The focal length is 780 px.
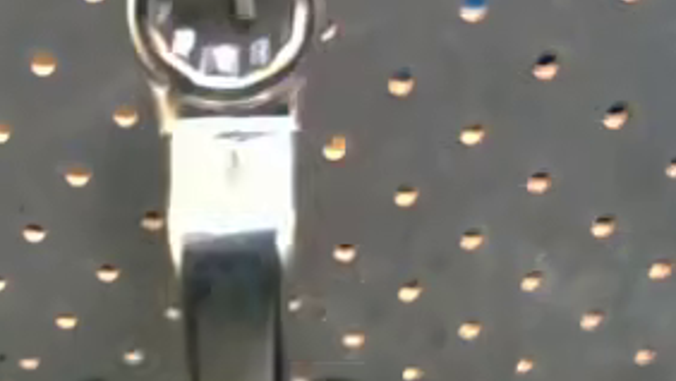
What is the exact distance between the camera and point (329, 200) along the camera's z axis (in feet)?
0.520

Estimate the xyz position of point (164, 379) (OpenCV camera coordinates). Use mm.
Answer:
(-42, 46, 187)

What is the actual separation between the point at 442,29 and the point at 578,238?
0.188 ft

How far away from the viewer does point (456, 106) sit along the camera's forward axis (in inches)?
5.85

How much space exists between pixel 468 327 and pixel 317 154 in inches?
2.37

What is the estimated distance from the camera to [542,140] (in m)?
0.155

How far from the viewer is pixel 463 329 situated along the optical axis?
0.609 ft

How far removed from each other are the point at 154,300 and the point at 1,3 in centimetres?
7.5

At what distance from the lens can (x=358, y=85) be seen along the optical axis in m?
0.144

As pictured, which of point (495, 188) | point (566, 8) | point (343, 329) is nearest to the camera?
point (566, 8)

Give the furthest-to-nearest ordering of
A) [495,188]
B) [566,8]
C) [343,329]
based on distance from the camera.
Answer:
[343,329] → [495,188] → [566,8]

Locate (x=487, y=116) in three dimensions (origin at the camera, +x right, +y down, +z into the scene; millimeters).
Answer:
(27, -14, 151)

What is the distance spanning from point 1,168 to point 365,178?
0.073m

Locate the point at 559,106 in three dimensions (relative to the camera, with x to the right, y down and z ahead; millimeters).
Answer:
(39, -16, 151)

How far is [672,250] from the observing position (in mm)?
174

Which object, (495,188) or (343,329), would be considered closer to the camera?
(495,188)

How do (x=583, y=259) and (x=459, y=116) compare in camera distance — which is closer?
(x=459, y=116)

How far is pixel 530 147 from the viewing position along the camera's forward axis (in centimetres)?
15.6

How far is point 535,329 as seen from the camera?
0.185 meters

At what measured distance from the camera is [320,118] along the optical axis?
0.484 feet

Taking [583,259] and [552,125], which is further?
[583,259]

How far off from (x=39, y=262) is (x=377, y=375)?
0.083 metres

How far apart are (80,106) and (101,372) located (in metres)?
0.075
